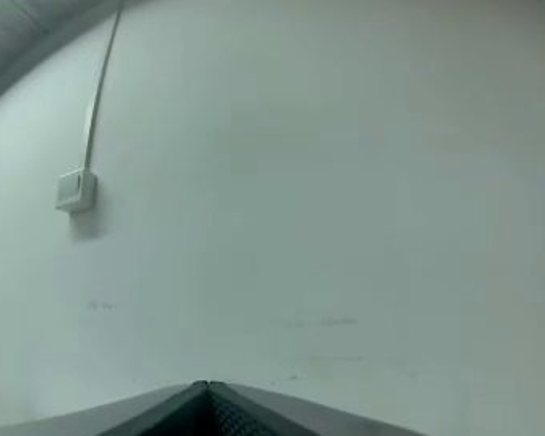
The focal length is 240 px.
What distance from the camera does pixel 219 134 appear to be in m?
0.484

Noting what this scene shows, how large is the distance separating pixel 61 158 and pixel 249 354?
0.705 m

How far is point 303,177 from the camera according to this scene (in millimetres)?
440

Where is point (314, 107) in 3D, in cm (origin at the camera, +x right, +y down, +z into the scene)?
(8.9, -22.0, 48.9)

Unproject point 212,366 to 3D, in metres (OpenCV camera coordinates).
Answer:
(-0.090, 0.245, 0.339)

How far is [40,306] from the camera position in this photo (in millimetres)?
383

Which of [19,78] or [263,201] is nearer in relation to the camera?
[263,201]

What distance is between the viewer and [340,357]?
1.117 feet

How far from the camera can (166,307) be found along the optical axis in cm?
37.5

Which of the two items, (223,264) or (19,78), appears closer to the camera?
(223,264)

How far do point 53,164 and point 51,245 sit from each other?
0.841 feet

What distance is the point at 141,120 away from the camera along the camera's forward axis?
52.1 cm

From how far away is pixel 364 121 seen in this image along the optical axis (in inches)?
18.61

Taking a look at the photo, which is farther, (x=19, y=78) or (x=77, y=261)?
(x=19, y=78)

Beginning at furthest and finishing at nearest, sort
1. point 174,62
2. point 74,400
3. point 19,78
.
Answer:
point 19,78 > point 174,62 > point 74,400

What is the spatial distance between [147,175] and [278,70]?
36.9 centimetres

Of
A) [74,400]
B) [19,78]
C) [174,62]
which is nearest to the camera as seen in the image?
[74,400]

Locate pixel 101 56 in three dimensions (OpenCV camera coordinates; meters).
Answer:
(-0.538, -0.600, 0.652)

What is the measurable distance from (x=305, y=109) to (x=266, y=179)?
172 mm

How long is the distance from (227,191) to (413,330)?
391mm

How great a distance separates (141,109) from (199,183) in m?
0.290

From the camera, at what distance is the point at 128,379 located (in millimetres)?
329

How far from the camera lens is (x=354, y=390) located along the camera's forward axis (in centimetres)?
32.2
